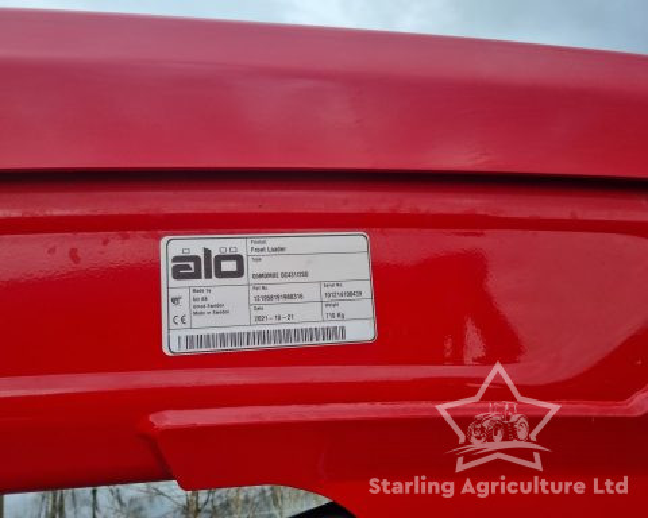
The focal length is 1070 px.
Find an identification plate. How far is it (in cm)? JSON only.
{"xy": [266, 290], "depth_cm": 50.8}
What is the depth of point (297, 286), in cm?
51.2
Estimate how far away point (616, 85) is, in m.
0.553
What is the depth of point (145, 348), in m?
0.498
